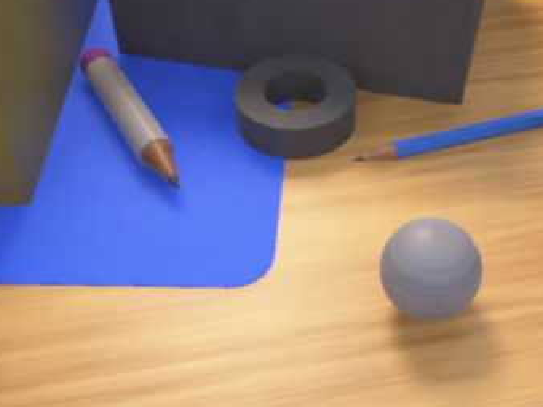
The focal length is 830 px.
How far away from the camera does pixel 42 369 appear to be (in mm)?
320

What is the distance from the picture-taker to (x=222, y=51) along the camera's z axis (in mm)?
440

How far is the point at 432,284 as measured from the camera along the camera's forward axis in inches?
11.72

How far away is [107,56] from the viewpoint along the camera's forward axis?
0.436 meters

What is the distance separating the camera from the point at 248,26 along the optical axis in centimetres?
42.3

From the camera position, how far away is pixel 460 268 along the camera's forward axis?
11.76 inches

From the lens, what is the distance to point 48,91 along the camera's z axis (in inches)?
16.10

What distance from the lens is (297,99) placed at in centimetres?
42.6
